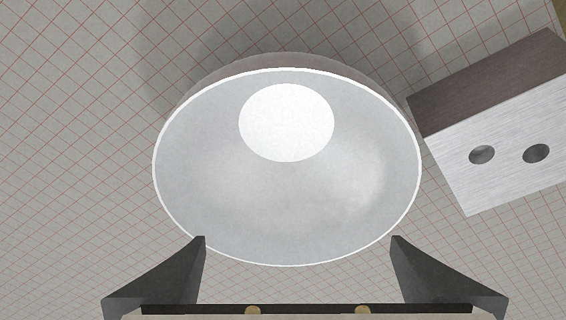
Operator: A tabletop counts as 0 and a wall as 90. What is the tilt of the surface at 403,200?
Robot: 87°
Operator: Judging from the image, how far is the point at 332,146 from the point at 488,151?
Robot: 12.3cm
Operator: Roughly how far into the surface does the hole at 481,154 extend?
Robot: 1.0cm
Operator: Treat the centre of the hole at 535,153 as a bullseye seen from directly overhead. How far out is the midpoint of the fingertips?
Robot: 18.4cm
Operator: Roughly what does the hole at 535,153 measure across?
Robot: 1.9cm
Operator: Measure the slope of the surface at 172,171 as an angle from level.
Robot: 71°
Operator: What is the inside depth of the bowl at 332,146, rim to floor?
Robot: 7.6cm
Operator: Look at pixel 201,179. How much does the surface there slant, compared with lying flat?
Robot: 52°
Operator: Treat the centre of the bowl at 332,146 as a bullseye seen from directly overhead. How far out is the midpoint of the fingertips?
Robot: 5.8cm
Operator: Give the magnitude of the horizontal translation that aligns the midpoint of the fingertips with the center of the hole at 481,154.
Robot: 14.6cm
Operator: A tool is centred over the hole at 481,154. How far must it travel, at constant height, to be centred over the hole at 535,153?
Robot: 3.9cm
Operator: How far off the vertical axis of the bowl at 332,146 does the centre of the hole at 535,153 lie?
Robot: 18.3cm
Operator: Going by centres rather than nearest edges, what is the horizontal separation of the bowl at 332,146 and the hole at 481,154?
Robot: 14.4cm
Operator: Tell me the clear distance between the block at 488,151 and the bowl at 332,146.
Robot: 0.9cm
